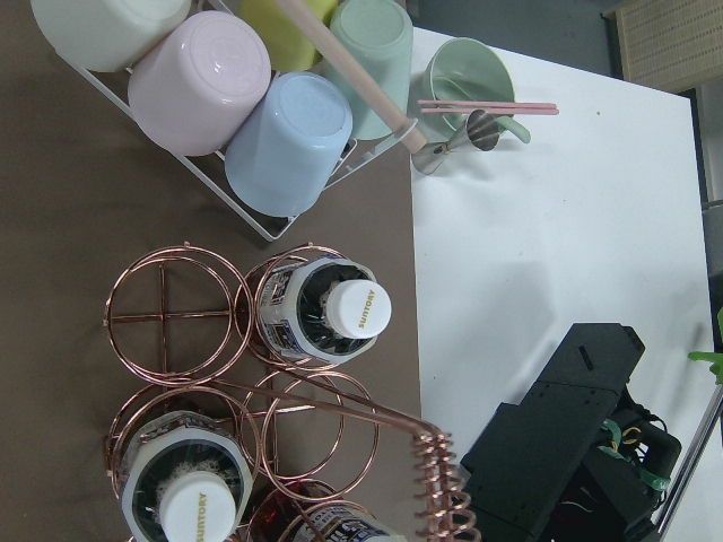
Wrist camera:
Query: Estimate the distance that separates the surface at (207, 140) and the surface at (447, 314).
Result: 41.7 centimeters
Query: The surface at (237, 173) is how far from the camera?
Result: 36.1 centimeters
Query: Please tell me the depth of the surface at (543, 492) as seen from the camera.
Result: 53.6 centimeters
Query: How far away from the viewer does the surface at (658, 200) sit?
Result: 89.7 centimeters
